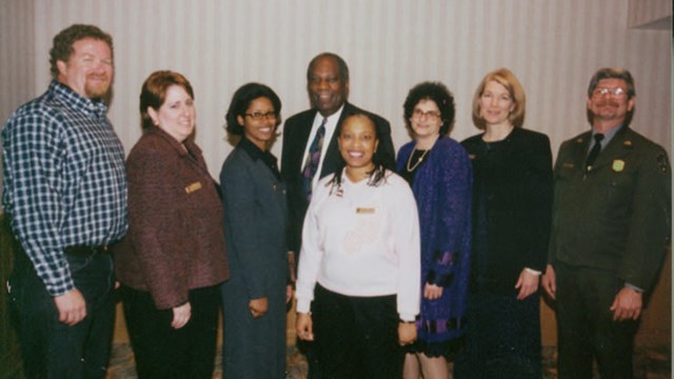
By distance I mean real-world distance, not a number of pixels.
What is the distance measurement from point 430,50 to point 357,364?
8.07 feet

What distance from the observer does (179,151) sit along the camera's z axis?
203 cm

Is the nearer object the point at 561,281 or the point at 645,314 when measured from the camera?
the point at 561,281

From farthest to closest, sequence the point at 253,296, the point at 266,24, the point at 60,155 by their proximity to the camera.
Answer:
the point at 266,24 > the point at 253,296 > the point at 60,155

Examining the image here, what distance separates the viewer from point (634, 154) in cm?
239

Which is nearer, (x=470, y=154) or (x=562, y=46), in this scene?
(x=470, y=154)

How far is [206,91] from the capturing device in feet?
12.1

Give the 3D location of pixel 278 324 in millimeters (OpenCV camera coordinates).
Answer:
(-274, 635, 2416)

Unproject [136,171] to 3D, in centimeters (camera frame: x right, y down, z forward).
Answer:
(-77, -7, 197)

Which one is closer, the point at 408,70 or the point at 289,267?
the point at 289,267

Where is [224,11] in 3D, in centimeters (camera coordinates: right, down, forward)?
(-80, -127, 365)

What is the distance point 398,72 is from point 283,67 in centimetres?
83

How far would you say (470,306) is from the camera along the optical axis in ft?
8.32

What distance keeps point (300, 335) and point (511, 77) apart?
1587 millimetres

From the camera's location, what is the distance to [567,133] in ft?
12.7

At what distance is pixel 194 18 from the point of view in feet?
12.0

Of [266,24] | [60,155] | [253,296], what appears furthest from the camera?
[266,24]

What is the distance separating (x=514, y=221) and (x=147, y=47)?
274 centimetres

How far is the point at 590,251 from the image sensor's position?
2.46 meters

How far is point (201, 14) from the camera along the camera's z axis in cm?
365

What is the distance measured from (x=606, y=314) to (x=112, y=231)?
2198mm

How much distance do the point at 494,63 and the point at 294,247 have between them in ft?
7.00

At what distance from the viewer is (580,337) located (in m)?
2.55
